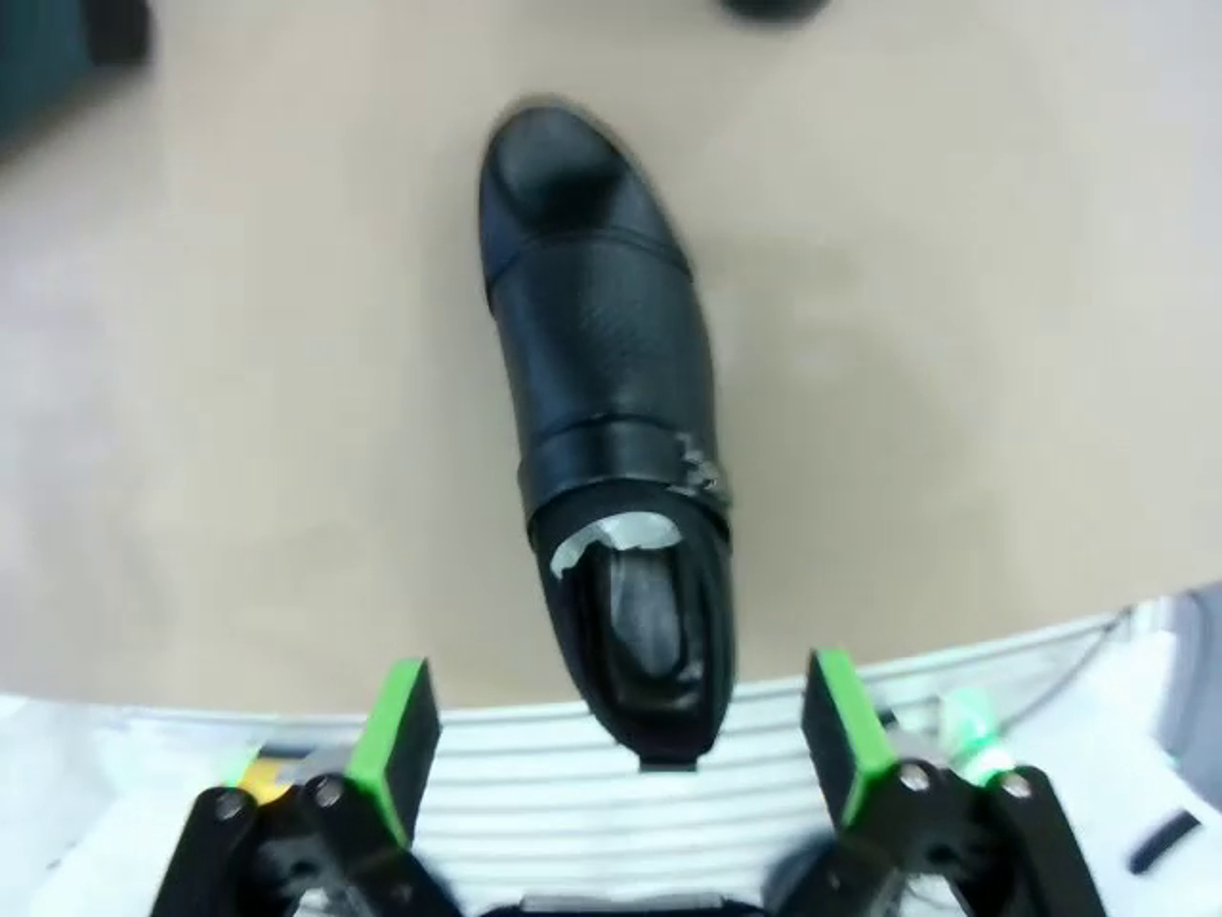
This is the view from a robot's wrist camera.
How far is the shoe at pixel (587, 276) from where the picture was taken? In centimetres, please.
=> About 25cm
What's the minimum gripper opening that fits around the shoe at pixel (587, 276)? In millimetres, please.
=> About 74mm
